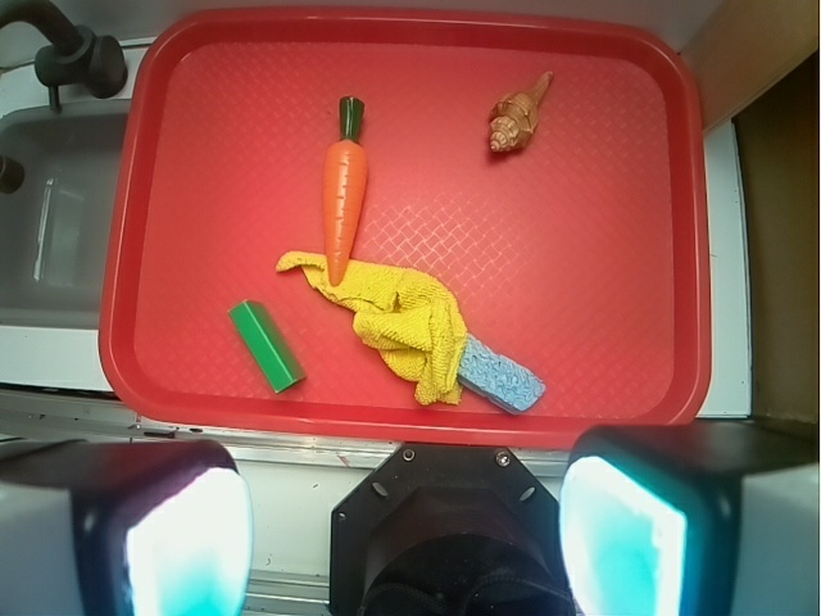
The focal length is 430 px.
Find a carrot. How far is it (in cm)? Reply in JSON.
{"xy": [344, 193], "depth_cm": 27.2}
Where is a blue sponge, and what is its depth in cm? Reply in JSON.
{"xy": [500, 375], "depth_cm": 26.0}
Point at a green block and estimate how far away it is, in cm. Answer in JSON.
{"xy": [267, 343], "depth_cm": 25.9}
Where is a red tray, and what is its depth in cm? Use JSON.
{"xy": [590, 256], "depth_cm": 28.7}
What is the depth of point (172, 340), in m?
0.289
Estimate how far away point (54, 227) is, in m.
0.302
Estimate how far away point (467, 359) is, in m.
0.259
